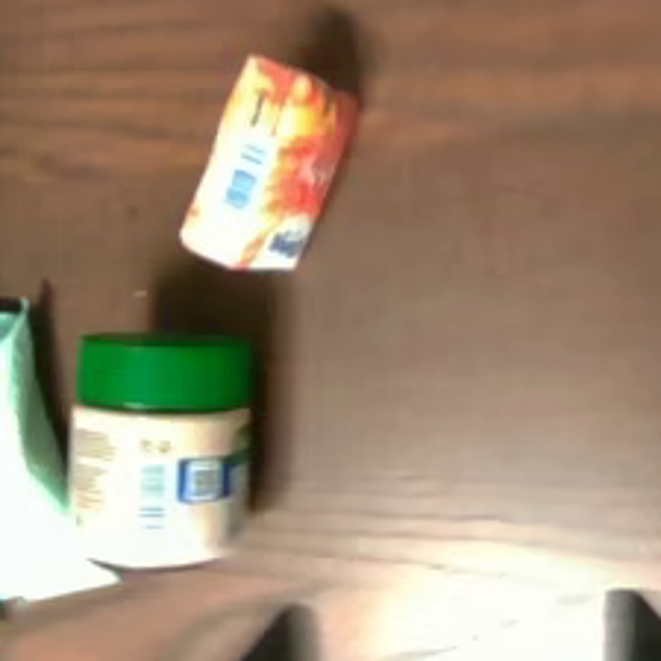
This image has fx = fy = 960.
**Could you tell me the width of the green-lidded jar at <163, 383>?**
6.4 cm.

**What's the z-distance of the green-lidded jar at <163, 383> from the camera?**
34.4 cm.

